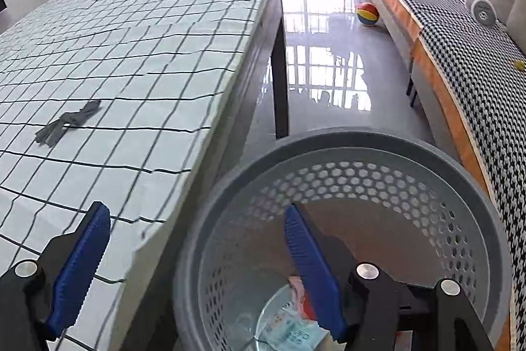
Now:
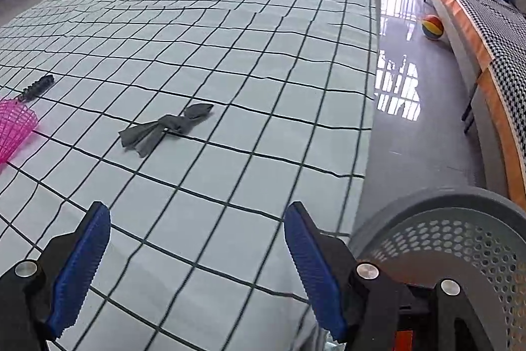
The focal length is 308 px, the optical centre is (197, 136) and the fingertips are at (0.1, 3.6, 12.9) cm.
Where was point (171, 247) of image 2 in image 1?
[64, 202]
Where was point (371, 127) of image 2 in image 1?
[223, 91]
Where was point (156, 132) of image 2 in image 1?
[59, 127]
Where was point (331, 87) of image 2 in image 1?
[198, 69]
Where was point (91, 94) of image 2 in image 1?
[19, 112]
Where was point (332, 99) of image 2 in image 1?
[197, 78]
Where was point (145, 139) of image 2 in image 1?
[51, 134]
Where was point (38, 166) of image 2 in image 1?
out of view
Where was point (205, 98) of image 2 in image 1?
[98, 98]
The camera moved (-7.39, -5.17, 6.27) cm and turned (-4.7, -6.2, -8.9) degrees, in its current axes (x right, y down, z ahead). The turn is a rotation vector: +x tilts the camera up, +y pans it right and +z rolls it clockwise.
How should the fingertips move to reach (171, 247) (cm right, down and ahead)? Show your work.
Same point in image 1: (64, 202)
Lens distortion: large, but it mostly cancels out here
With the camera's turn undone = (64, 202) rotated by (4.7, 6.2, 8.9) degrees = (97, 156)
Disparity in y = 156 - 247 = -91 px
Pixels from centre = 156 - 136 = 20 px
Depth = (focal length * move down - pixels from centre * move ahead) / disparity = (308 * (-5.17) - 20 * 6.27) / (-91) = (-1592.36 - 125.4) / (-91) = -1717.76 / (-91) = 18.9 cm
Right of the camera ~ -1.7 cm
Down from the camera ~ 7.1 cm
Offset = (right, down, depth) - fingertips = (-1.7, 7.1, 18.9) - (0.1, 3.6, 12.9) = (-1.8, 3.5, 6.0) cm
Would the fingertips close on that exact spot? no
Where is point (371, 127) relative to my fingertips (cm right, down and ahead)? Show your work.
Same point in image 1: (223, 91)
Lens distortion: too large to triangulate
Depth by eye ~ 21.6 cm
Right of the camera ~ 13.8 cm
Down from the camera ~ -0.7 cm
Offset = (right, down, depth) - fingertips = (13.8, -0.7, 21.6) - (0.1, 3.6, 12.9) = (13.7, -4.3, 8.7) cm
Would the fingertips close on that exact spot? no
